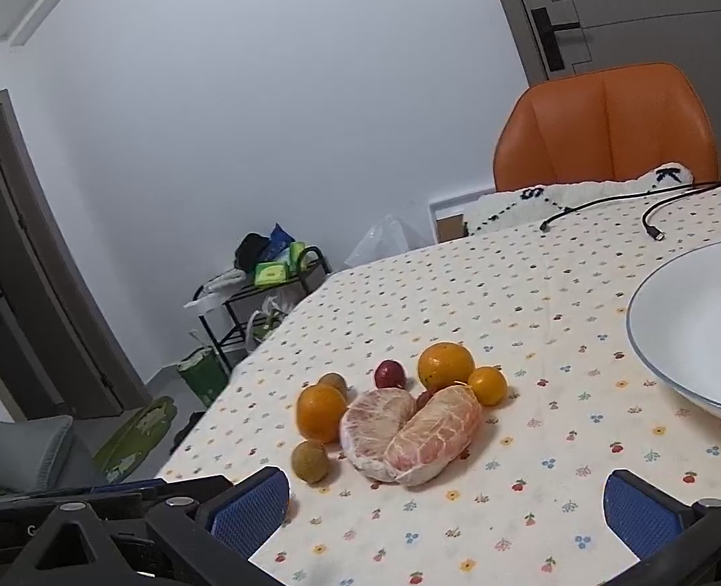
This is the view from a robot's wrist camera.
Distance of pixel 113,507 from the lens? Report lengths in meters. approximately 0.172 meters
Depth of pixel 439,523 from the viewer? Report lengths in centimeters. approximately 23.6 centimeters
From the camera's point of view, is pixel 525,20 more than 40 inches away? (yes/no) yes
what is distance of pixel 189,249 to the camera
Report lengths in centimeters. approximately 239.3 centimeters
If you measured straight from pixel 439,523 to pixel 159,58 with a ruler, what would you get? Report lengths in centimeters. approximately 236.6 centimeters
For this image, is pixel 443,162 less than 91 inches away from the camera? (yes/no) yes
